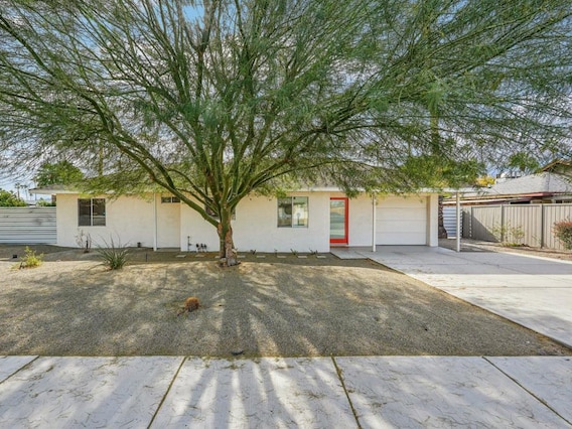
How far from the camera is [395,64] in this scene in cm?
364

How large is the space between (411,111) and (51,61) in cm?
482

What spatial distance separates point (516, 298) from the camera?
6.22 meters

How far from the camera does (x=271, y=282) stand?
6868 millimetres

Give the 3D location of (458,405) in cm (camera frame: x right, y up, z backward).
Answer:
(146, -162, -279)

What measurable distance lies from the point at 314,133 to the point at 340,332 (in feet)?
9.39

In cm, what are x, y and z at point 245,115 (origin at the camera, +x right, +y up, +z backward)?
(-58, 140, -451)

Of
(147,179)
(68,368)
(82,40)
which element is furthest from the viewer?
(147,179)

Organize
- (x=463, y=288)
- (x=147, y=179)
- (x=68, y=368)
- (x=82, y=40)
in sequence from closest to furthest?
1. (x=68, y=368)
2. (x=82, y=40)
3. (x=463, y=288)
4. (x=147, y=179)

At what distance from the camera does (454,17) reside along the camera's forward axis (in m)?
3.44

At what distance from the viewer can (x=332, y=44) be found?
363cm

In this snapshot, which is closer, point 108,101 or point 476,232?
point 108,101

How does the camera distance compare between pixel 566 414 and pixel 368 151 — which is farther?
pixel 368 151

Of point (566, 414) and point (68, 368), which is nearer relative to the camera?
point (566, 414)

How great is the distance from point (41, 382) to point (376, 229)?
1285 cm

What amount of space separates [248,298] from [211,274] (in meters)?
2.05

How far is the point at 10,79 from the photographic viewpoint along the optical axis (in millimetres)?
4225

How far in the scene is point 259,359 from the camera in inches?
140

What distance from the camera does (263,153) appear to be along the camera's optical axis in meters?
6.28

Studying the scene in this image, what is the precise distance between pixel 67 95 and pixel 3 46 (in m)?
0.86

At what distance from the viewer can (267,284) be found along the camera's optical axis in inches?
263

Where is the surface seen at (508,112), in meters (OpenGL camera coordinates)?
(2.60, 1.20, -3.89)

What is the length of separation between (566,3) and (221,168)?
19.9 feet
